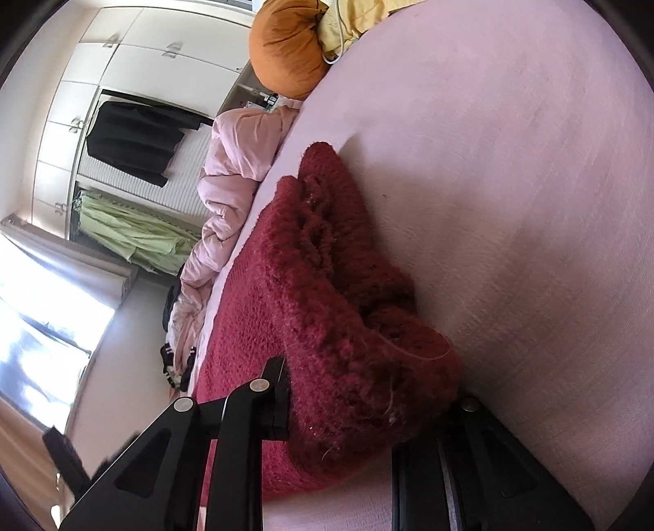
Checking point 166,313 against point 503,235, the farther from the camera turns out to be point 166,313.
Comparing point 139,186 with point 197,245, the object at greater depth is point 139,186.
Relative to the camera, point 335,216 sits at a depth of 5in.
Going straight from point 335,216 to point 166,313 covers 53in.
